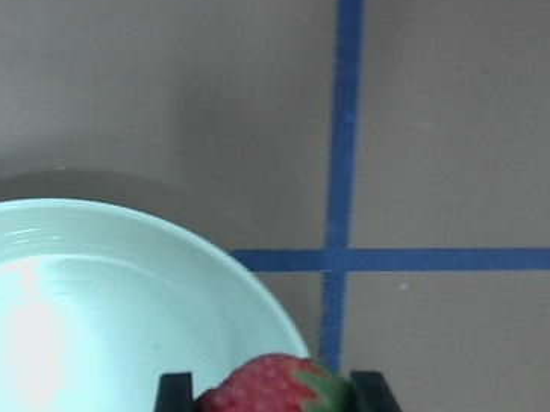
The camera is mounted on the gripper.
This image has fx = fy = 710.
what is distance of the spot at pixel (146,271) to the camera
A: 1191 millimeters
B: 267 millimeters
C: 126 millimeters
D: 563 millimeters

B: 267 millimeters

In this picture, how far from the camera is the spot at pixel (53,67)?
A: 528 millimeters
B: 248 millimeters

B: 248 millimeters

Does the spot at pixel (185,58) fall at a range of less than 400 millimeters from the camera?
A: No
B: Yes

B: Yes

Identify the one closer to the camera: the spot at pixel (34,34) or the spot at pixel (517,176).
A: the spot at pixel (517,176)
B: the spot at pixel (34,34)

B: the spot at pixel (34,34)

